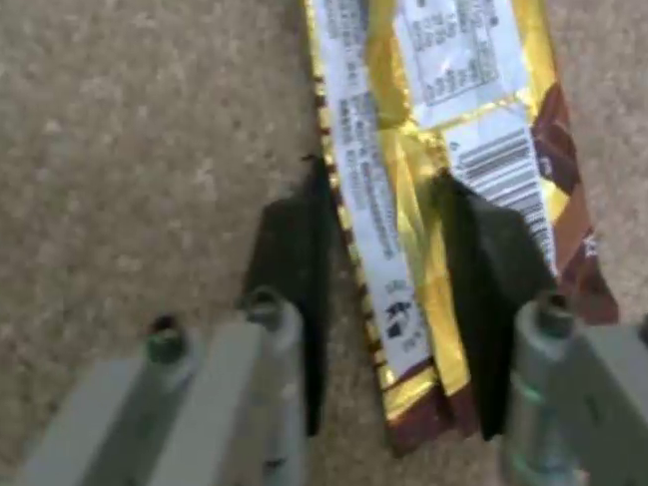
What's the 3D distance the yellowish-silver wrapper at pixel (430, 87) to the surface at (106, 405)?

3.9 inches

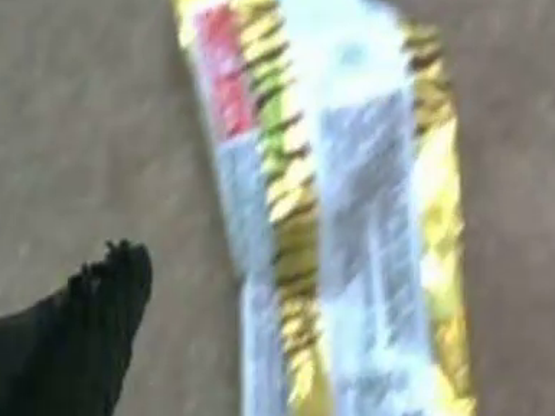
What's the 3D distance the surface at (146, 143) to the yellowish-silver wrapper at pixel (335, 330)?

3.0 inches

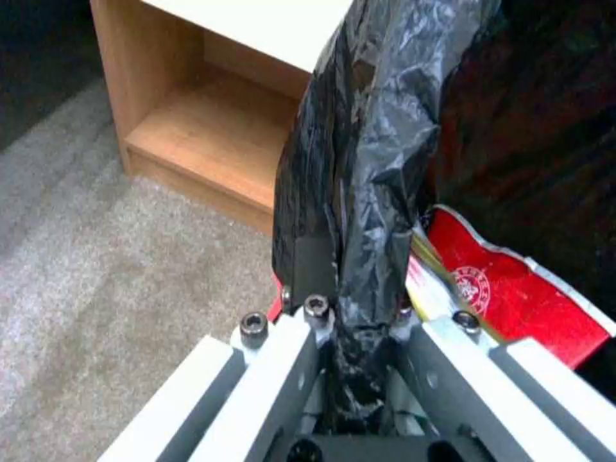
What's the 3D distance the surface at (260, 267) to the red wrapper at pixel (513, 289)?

16.9 inches

